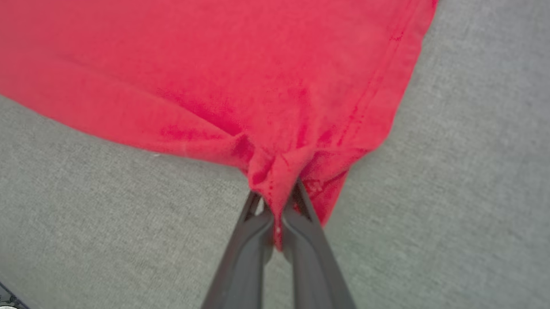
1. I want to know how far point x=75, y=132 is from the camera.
The z-distance from the camera to point x=75, y=132 is 16.5 centimeters.
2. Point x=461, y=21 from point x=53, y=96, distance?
Measured in 3D, the distance from point x=461, y=21 to point x=53, y=96 is 24.3 centimeters.
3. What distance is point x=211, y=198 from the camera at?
The distance between the lens and point x=211, y=198 is 14.9 centimeters.
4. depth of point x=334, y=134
From the lens, point x=334, y=134 is about 14.0 centimeters away.
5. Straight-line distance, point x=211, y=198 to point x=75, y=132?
The 3D distance between point x=211, y=198 and point x=75, y=132 comes to 9.3 centimeters.
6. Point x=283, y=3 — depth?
From the viewpoint of this photo, point x=283, y=3 is 16.6 centimeters away.
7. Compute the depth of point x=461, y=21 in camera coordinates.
Judging by eye, point x=461, y=21 is 16.6 centimeters from the camera.
